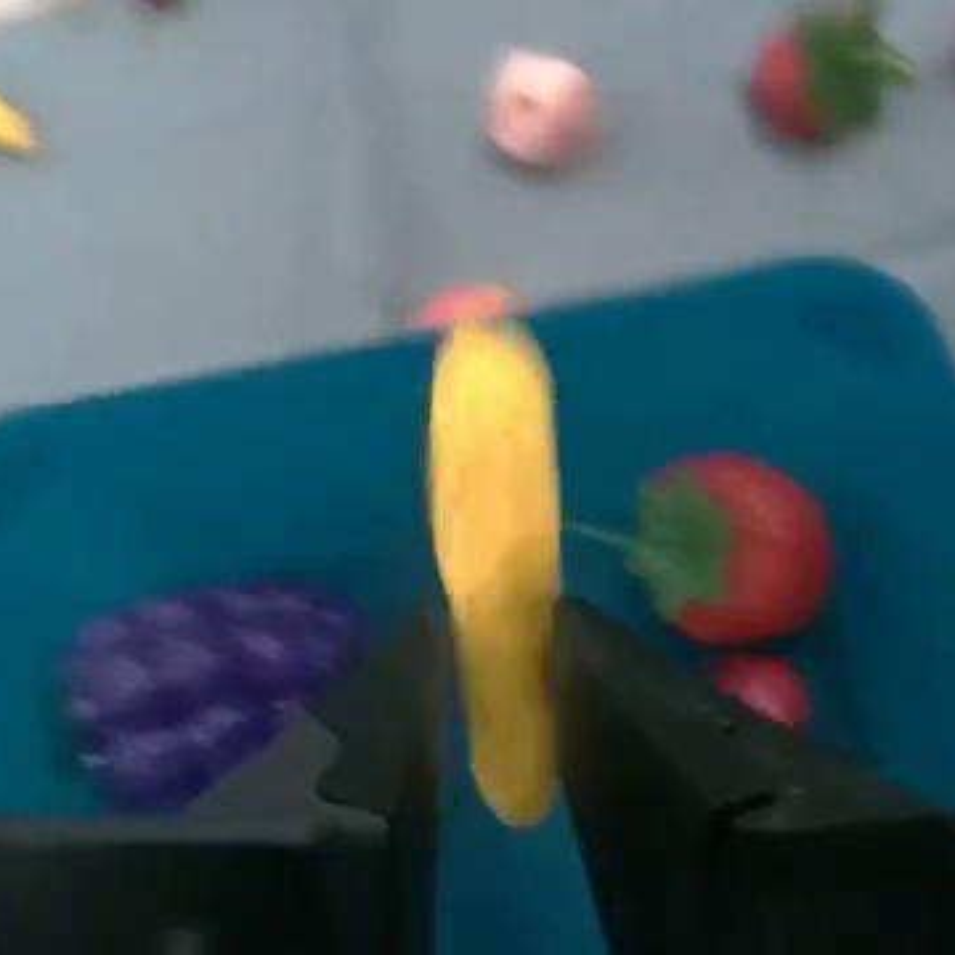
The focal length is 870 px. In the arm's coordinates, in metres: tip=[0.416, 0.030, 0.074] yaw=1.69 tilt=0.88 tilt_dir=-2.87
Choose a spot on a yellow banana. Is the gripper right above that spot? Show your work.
Yellow banana: pixel (489, 598)
Spot straight below the gripper: (497, 629)
Offset right in the picture ≈ -0.001 m
Offset up in the picture ≈ 0.001 m
Picture right, in the arm's axes = (cos(yaw), sin(yaw)) = (cos(1.69), sin(1.69)) = (-0.119, 0.993)
Picture up, in the arm's axes = (-sin(yaw), cos(yaw)) = (-0.993, -0.119)
Move = offset right × picture right + offset up × picture up = -0.001 × (-0.119, 0.993) + 0.001 × (-0.993, -0.119) = (-0.001, -0.001) m
Target = tip + move = (0.416, 0.030) + (-0.001, -0.001) = (0.415, 0.029) m
Length of the move = √((-0.001)² + (-0.001)²) = 0.001 m
Lined up (within 0.02 m)? 0.001 < 0.02, so yes
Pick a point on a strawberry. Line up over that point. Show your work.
Strawberry: pixel (736, 545)
Spot straight below the gripper: (497, 629)
Offset right in the picture ≈ 0.041 m
Offset up in the picture ≈ 0.032 m
Picture right, in the arm's axes = (cos(yaw), sin(yaw)) = (cos(1.69), sin(1.69)) = (-0.119, 0.993)
Picture up, in the arm's axes = (-sin(yaw), cos(yaw)) = (-0.993, -0.119)
Move = offset right × picture right + offset up × picture up = 0.041 × (-0.119, 0.993) + 0.032 × (-0.993, -0.119) = (-0.037, 0.037) m
Target = tip + move = (0.416, 0.030) + (-0.037, 0.037) = (0.379, 0.067) m
Length of the move = √((-0.037)² + 0.037²) = 0.052 m
Lined up before the move (within 0.02 m)? 0.052 ≥ 0.02, so no
